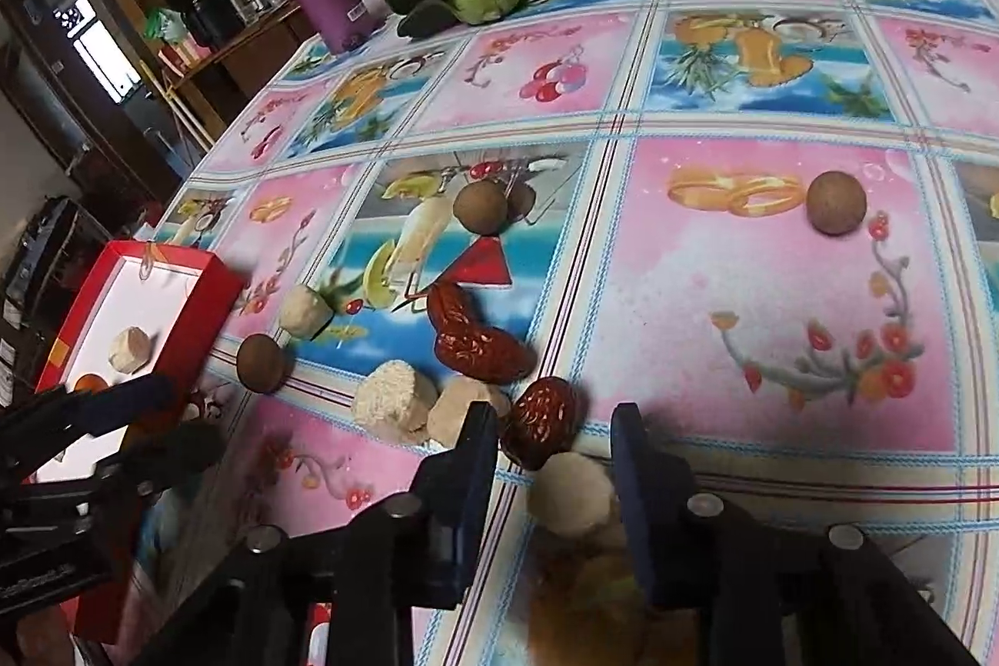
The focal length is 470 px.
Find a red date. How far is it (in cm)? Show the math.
Position in the image: (544, 419)
Opposite edges: (515, 462), (572, 383)
Size in pixels = sqrt((572 - 515)**2 + (462 - 383)**2) = 97 px
Real size ~ 2.7 cm
Depth = focal length * real size / size in pixels = 470 * 2.7 / 97 = 13.1 cm
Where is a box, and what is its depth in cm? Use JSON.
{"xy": [206, 304], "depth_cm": 21.0}
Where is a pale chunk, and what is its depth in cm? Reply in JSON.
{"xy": [571, 492], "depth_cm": 10.7}
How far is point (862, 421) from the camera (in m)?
0.108
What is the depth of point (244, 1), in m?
1.183
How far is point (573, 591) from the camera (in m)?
0.107
